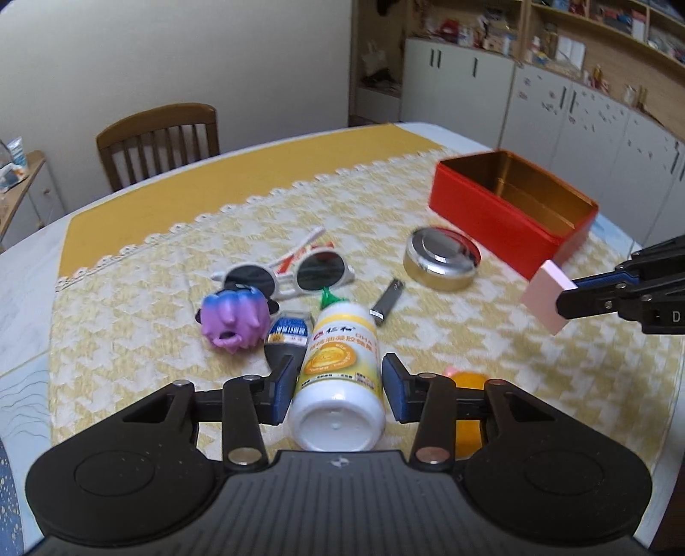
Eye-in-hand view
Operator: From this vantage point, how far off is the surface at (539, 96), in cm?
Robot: roughly 147.4cm
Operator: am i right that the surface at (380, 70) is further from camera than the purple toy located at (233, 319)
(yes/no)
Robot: yes
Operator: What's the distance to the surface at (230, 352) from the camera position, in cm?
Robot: roughly 23.6cm
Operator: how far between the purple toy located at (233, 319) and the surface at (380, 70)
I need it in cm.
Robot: roughly 327.6cm
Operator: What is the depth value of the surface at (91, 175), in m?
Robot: roughly 0.833m
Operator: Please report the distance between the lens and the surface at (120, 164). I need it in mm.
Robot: roughly 875mm
